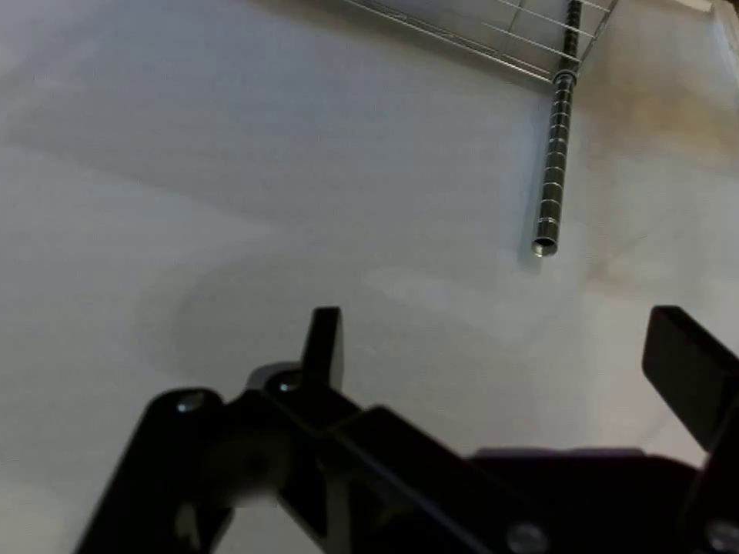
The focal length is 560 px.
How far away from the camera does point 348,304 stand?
42.2cm

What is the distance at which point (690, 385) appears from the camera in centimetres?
13.5

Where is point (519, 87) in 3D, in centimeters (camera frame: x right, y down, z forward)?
(17.0, -21.6, 63.6)

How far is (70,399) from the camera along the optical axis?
1.143 ft

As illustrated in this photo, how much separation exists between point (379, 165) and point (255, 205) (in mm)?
124

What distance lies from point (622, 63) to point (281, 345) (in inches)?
23.47

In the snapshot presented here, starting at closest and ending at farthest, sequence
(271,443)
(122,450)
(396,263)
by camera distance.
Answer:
(271,443) → (122,450) → (396,263)

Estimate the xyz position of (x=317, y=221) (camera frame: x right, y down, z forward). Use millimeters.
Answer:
(-42, -45, 466)

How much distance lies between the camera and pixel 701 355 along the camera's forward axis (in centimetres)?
13.0

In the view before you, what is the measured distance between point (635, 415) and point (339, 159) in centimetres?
32.3

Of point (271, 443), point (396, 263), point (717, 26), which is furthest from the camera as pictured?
point (717, 26)

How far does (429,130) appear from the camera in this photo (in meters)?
0.56

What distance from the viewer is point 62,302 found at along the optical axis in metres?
0.39

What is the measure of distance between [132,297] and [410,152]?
0.28 meters

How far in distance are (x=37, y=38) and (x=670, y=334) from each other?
0.60 metres

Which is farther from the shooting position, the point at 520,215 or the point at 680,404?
the point at 520,215

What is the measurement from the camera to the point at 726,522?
0.07m

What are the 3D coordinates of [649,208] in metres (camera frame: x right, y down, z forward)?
(0.277, -0.067, 0.548)

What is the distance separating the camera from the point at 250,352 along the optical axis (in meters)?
0.39

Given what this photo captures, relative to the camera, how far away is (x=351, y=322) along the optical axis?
41.3 centimetres

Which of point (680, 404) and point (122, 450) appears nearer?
point (680, 404)

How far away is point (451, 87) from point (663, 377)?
0.52 m
